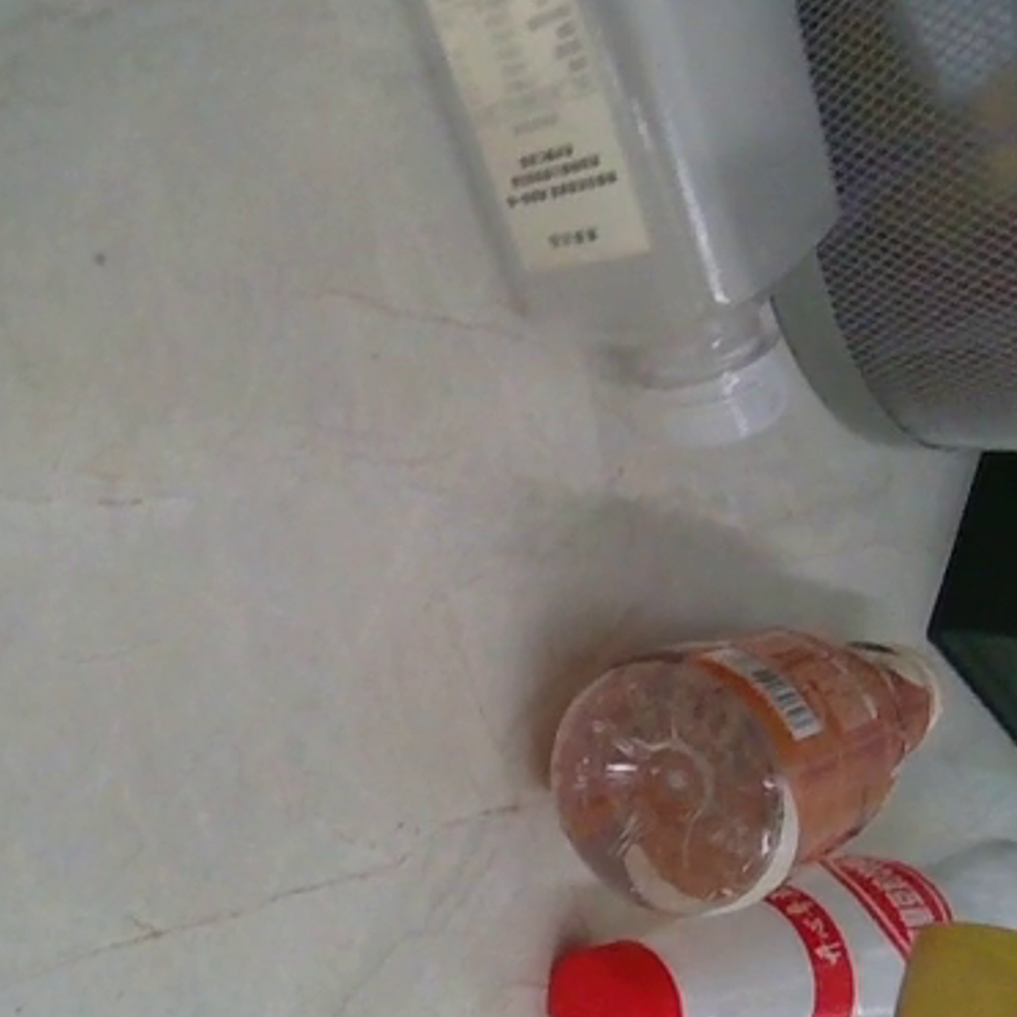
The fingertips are 106 mm off the table.
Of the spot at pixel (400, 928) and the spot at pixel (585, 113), the spot at pixel (585, 113) is higher.
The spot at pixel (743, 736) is 55 mm above the table.
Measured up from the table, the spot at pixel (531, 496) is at 0 mm.
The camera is 174 mm above the table.
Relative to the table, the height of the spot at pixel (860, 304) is 29 mm.
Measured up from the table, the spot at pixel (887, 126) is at 44 mm.
